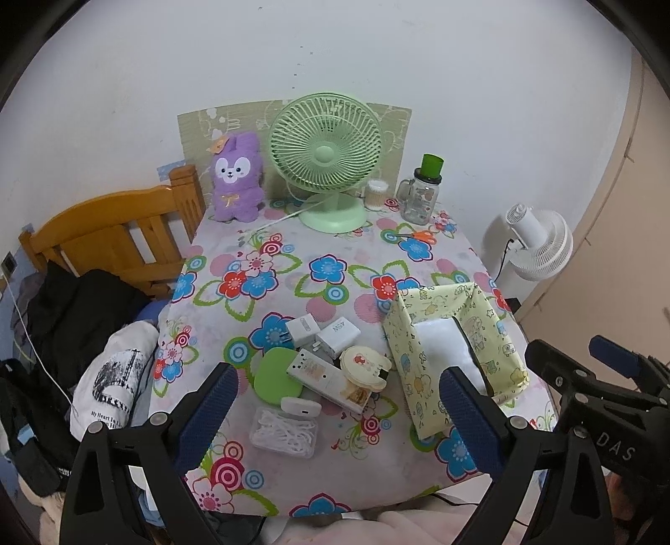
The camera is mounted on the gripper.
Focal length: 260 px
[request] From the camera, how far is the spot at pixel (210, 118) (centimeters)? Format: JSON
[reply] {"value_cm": 46.9}
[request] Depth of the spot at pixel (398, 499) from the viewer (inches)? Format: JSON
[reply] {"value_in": 10.2}
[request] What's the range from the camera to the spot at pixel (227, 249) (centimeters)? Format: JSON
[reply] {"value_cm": 54.1}
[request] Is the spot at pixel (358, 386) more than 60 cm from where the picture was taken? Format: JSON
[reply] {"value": false}
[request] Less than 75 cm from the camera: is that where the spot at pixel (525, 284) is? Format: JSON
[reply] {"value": false}
